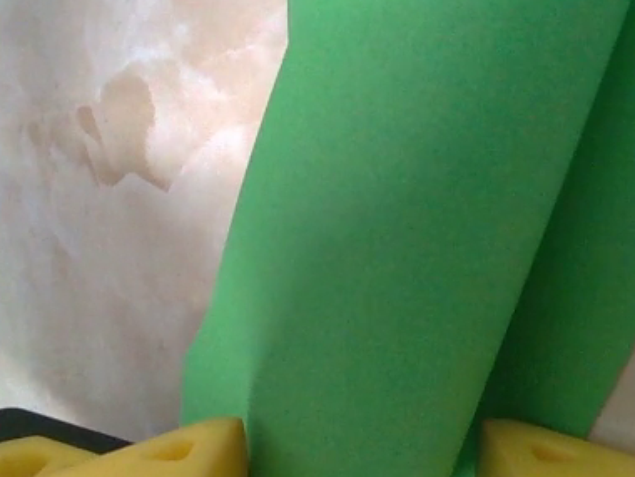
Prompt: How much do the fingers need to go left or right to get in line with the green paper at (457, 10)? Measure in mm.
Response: Right: 11 mm

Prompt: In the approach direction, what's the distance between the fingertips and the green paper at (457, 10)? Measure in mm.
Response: 11 mm

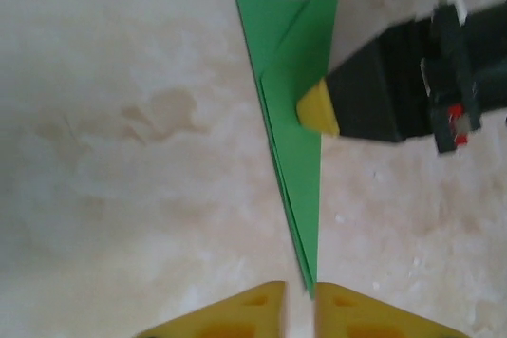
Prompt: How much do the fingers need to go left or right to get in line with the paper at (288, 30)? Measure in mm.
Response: Left: 9 mm

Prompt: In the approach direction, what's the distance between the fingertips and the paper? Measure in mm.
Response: 199 mm

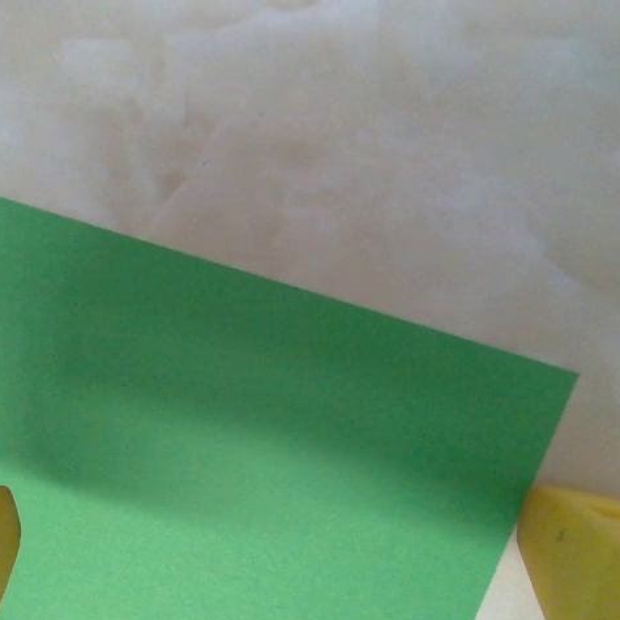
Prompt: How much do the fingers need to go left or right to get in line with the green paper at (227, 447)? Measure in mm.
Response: Left: 8 mm

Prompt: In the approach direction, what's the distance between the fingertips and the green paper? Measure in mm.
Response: 11 mm

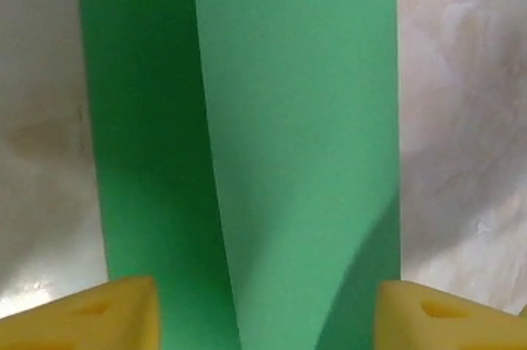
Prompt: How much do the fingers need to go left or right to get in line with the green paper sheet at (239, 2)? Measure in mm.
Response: Left: 4 mm

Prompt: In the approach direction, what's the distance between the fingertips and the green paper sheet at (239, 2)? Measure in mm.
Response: 18 mm

